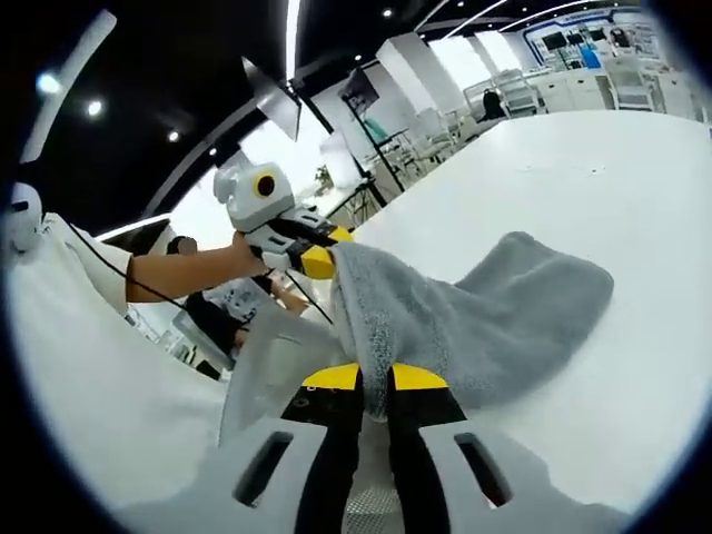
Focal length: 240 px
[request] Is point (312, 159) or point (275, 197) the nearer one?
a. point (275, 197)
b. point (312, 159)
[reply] a.
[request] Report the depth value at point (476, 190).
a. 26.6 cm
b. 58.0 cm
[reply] b.
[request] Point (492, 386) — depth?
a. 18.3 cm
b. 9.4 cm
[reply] a.
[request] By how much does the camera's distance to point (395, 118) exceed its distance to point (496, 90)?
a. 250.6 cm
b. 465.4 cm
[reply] a.
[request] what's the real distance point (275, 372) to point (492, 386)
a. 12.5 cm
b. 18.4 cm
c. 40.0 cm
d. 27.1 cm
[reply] d.
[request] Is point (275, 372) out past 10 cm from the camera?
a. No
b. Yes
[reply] b.
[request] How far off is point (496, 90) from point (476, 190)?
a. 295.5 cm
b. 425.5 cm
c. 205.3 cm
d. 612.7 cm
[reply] a.
